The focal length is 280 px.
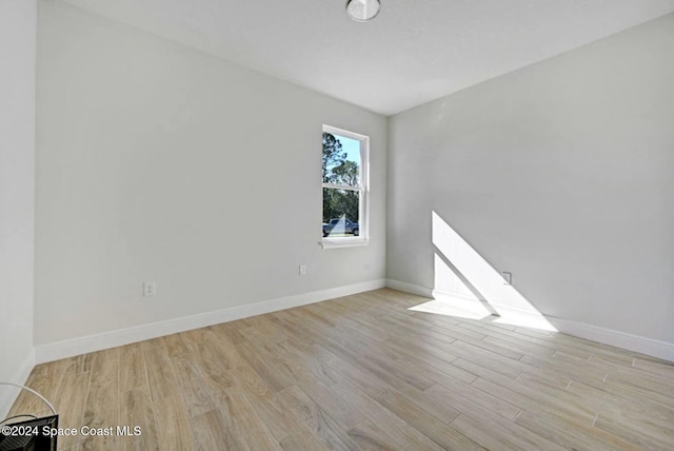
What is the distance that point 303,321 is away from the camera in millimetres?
2844

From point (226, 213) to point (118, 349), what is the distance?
4.57 ft

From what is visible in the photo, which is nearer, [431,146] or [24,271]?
[24,271]

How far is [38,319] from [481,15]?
394 centimetres

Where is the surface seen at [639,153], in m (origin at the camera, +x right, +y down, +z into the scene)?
(2.42, -0.58, 2.25)

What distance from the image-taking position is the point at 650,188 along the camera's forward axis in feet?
7.23

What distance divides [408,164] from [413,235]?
3.31ft

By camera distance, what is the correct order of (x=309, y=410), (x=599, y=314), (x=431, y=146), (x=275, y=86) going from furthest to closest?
(x=431, y=146), (x=275, y=86), (x=599, y=314), (x=309, y=410)

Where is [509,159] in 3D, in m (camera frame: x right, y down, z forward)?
(1.83, -0.70, 2.98)

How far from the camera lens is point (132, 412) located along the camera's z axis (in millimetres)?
1494

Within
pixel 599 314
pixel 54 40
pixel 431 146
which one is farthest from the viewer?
pixel 431 146

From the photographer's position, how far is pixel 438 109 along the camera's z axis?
3621 mm

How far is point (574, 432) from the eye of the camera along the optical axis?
1.38 meters

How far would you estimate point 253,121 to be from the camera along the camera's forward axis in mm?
2973

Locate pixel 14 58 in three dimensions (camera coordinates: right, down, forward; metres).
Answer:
(-1.82, -0.94, 1.59)

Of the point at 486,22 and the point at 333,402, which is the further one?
the point at 486,22

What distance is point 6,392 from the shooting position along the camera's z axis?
1465 mm

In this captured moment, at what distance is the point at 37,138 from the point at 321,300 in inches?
115

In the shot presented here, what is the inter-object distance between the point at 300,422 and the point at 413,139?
140 inches

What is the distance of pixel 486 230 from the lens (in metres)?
3.16

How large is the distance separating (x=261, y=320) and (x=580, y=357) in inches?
107

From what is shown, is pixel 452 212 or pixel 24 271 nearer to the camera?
pixel 24 271

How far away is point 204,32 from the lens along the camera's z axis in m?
2.38
